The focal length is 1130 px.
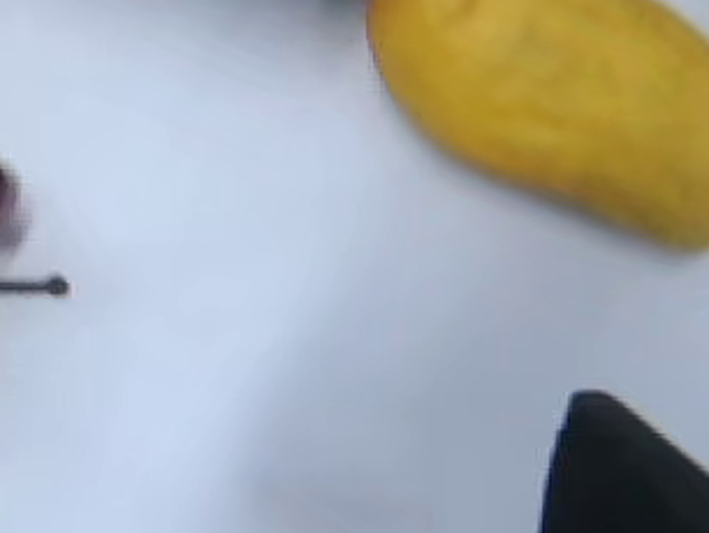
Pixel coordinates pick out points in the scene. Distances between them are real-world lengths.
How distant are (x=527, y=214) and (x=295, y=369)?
0.256 feet

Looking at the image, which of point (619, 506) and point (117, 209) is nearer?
point (619, 506)

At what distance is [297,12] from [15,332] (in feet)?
0.385

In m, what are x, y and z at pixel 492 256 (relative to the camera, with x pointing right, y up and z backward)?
(0.038, 0.003, -0.319)

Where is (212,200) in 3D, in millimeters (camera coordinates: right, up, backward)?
(-39, 18, -312)

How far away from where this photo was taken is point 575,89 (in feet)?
0.844

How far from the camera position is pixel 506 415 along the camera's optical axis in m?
0.328

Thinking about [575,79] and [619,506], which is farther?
[575,79]

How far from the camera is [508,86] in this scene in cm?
25.7

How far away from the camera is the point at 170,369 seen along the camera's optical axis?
0.320 m

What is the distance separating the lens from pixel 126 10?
0.981 feet

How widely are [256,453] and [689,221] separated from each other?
0.135 meters

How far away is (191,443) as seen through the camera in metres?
0.324

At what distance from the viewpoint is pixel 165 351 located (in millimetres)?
319

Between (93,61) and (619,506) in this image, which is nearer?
(619,506)

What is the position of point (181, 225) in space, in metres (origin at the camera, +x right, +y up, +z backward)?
(-0.048, 0.011, -0.312)

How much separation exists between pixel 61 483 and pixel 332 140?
0.409 ft

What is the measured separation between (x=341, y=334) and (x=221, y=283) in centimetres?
3.7

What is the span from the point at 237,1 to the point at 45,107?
59 millimetres

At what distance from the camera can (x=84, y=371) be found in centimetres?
31.7

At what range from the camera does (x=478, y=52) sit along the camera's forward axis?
25.6 cm
